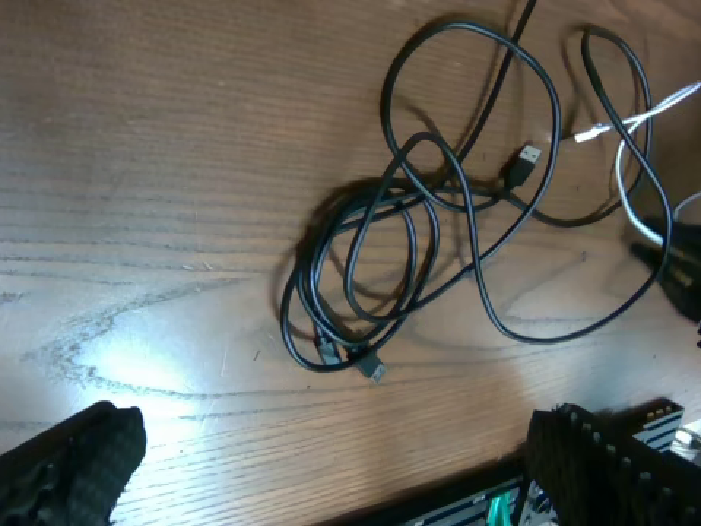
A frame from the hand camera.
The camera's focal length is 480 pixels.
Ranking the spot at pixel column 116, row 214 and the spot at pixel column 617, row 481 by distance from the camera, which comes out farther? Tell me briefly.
Farther: the spot at pixel column 116, row 214
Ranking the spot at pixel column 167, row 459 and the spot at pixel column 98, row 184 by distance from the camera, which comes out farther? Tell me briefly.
Farther: the spot at pixel column 167, row 459
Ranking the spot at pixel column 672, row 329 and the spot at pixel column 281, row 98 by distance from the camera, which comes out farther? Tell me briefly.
Farther: the spot at pixel column 672, row 329
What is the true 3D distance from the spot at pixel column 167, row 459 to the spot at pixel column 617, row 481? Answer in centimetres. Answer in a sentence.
That's roughly 25.6cm.
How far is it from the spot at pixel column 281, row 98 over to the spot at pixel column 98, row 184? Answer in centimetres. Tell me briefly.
Straight line: 9.6cm.
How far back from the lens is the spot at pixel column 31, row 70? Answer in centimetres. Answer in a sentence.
The depth is 18.4cm.
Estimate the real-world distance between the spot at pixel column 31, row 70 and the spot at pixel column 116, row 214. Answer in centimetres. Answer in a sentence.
It comes to 6.5cm.
